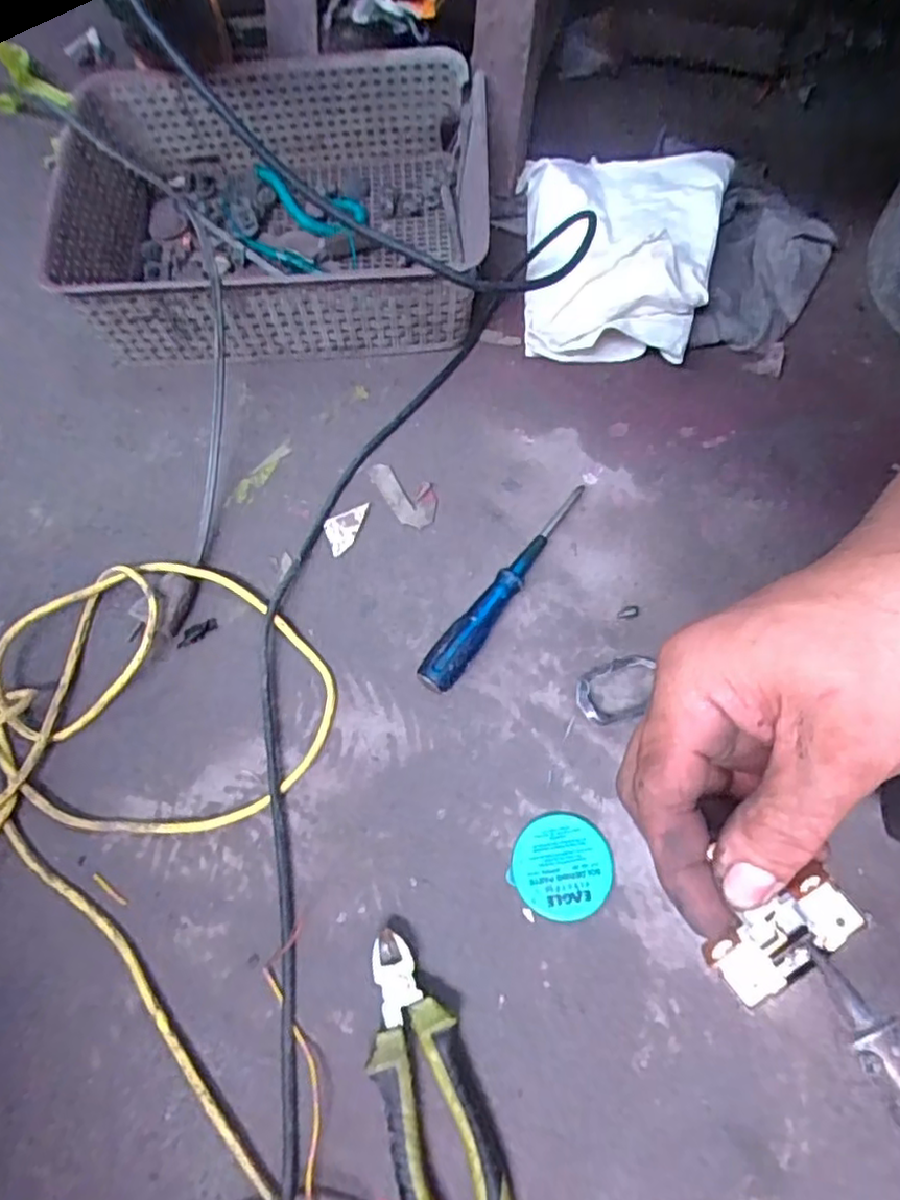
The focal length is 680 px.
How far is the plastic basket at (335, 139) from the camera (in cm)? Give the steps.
Edge pixels: (48, 204), (489, 204)
Actual span across the line of sight ≈ 39.0 cm
Span in pixels = 489 - 48 = 441 px
Depth = focal length * actual span / span in pixels = 680 * 39.0 / 441 = 60.1 cm
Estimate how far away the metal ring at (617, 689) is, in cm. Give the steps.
Edge pixels: (576, 690), (651, 690)
Actual span across the line of sight ≈ 5.3 cm
Span in pixels = 651 - 576 = 75 px
Depth = focal length * actual span / span in pixels = 680 * 5.3 / 75 = 48.1 cm
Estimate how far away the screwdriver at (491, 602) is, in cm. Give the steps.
Edge pixels: (580, 484), (428, 686)
Actual span across the line of sight ≈ 18.9 cm
Span in pixels = sqrt((580 - 428)^2 + (686 - 484)^2) = 253 px
Depth = focal length * actual span / span in pixels = 680 * 18.9 / 253 = 50.8 cm
